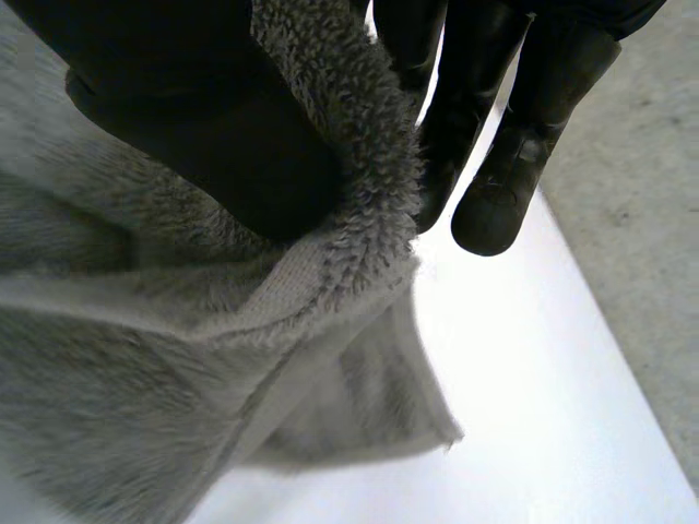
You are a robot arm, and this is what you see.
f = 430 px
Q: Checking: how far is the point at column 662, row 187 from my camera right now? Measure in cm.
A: 50.9 centimetres.
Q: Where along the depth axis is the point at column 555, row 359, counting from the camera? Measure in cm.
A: 45.3 centimetres.
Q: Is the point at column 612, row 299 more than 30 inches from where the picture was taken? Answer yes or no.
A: No.
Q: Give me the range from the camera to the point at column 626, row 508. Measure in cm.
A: 42.6 centimetres.
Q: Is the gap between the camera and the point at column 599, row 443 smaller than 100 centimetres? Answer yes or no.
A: Yes.
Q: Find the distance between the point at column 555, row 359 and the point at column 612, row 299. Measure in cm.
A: 17.7 centimetres.
